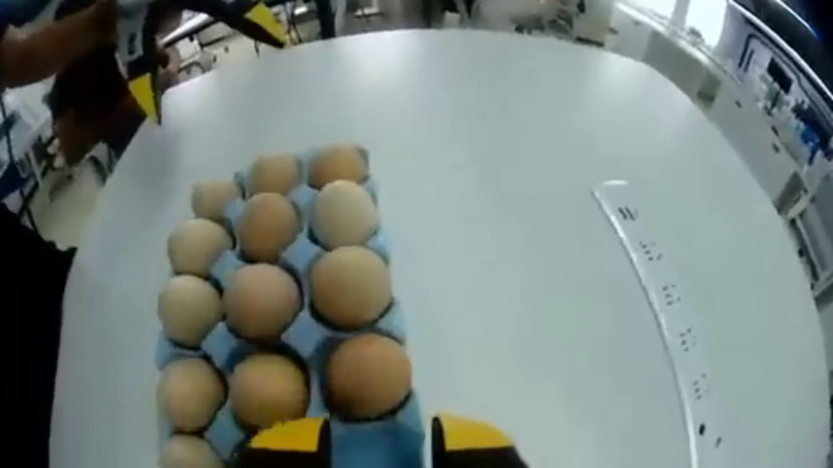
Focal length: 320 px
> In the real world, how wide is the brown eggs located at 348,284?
3.8 cm
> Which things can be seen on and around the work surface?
Eggs, a tray, a white strip with dark marks, yellow-tipped grippers
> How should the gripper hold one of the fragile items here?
Gently, with a light, even grip
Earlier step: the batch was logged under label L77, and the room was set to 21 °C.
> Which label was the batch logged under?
L77
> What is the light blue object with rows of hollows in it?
It is an egg tray.
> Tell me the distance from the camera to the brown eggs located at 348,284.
14.1 cm
